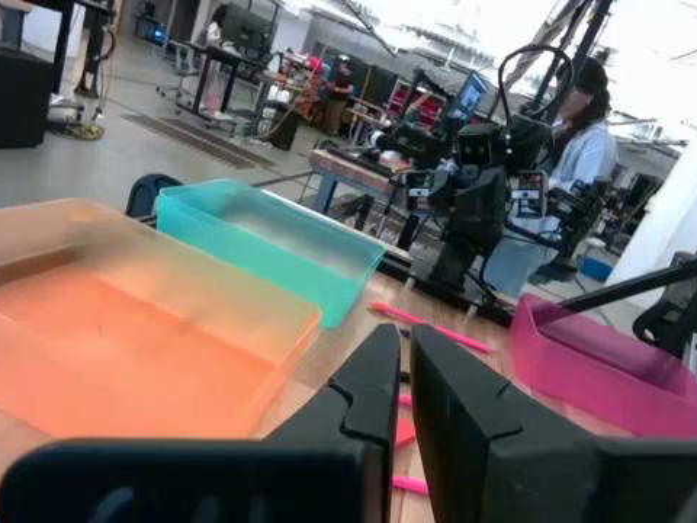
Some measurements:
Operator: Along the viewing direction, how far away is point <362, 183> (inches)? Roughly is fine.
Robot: 75
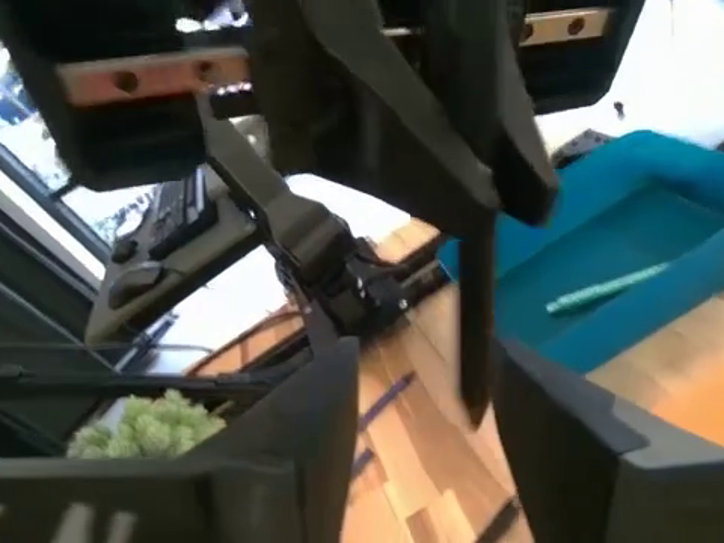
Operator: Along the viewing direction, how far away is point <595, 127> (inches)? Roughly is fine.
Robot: 26
